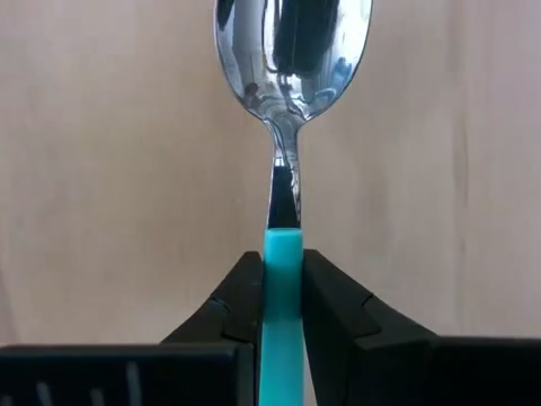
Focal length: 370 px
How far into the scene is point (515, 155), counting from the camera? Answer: 167 mm
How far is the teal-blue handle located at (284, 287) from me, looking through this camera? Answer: 96 mm
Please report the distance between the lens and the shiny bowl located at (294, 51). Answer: 97 mm
